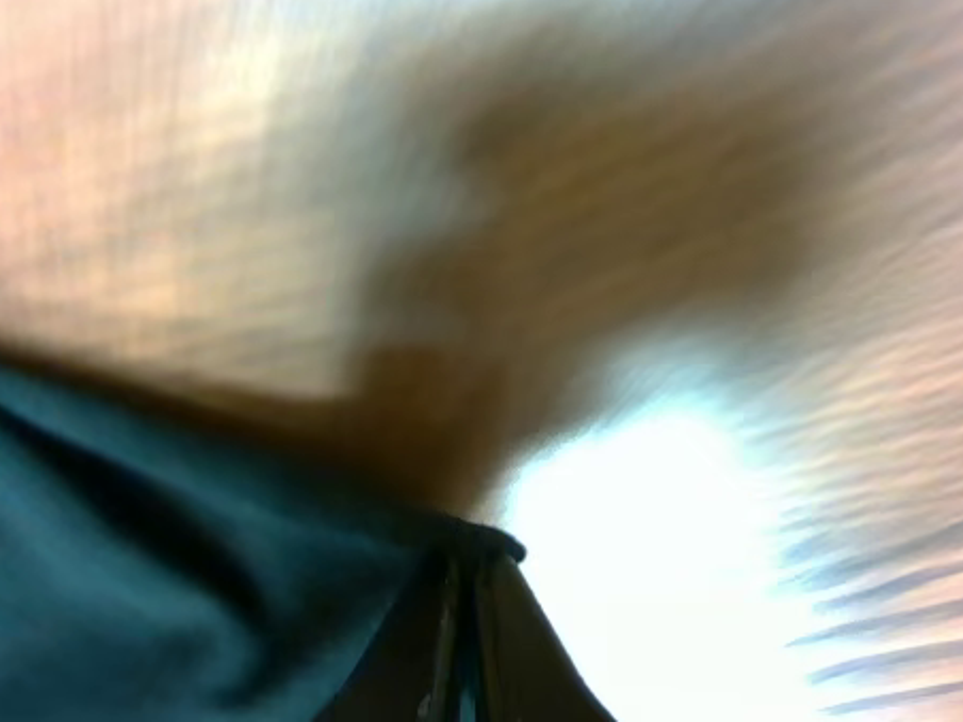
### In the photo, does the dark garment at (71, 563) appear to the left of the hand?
Yes

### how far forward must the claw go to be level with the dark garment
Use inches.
The dark garment is 0.8 in ahead.

